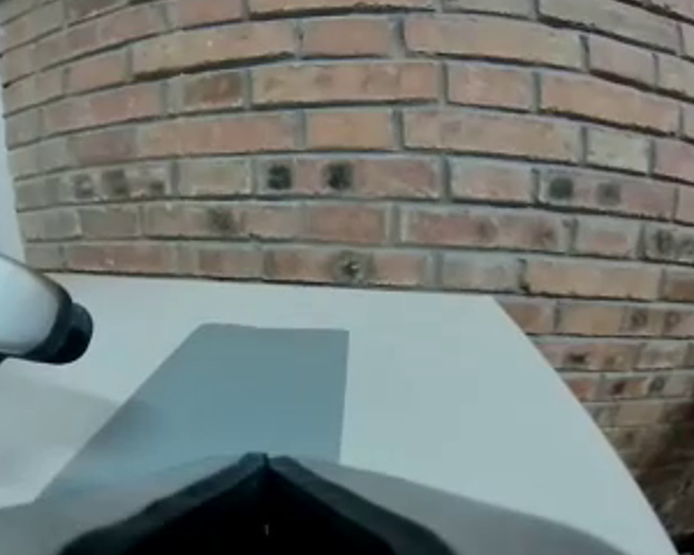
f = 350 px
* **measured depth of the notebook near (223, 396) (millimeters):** 251
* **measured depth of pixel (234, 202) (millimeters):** 455
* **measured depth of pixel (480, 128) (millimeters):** 424
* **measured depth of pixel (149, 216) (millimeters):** 462
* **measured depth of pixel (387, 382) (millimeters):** 292
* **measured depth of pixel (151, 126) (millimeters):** 421
